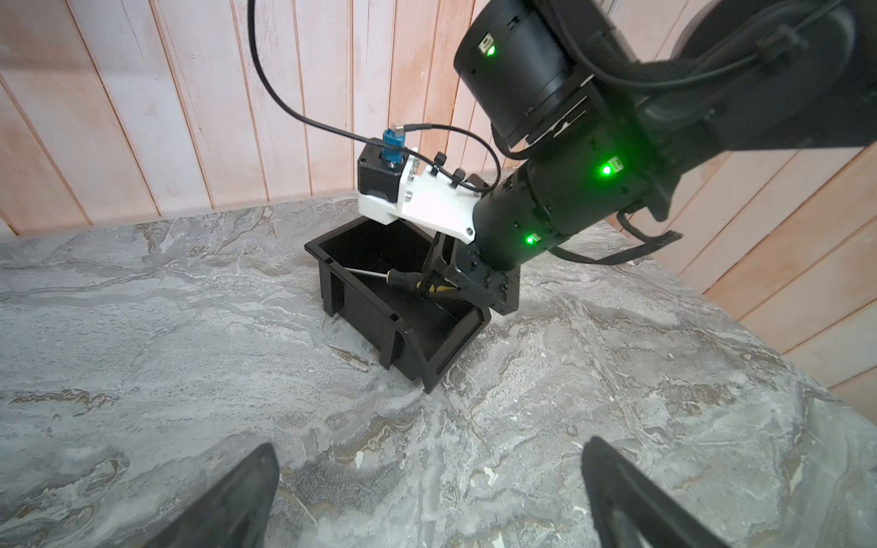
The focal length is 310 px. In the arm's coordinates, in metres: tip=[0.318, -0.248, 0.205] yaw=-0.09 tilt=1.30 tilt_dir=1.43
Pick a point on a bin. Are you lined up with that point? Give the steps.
Bin: pixel (366, 313)
Where the gripper would land if lowered straight down: below the image
Error right in the image ≈ -0.040 m
Error up in the image ≈ 0.168 m
Image right, in the arm's axes = (cos(yaw), sin(yaw)) = (cos(-0.09), sin(-0.09)) = (0.996, -0.090)
Image up, in the arm's axes = (-sin(yaw), cos(yaw)) = (0.090, 0.996)
Move = error right × image right + error up × image up = -0.040 × (0.996, -0.090) + 0.168 × (0.090, 0.996) = (-0.025, 0.171) m
Goal = tip + move = (0.318, -0.248) + (-0.025, 0.171) = (0.293, -0.077) m
Length of the move = √((-0.025)² + 0.171²) = 0.173 m
Lined up (within 0.02 m)? 0.173 ≥ 0.02, so no
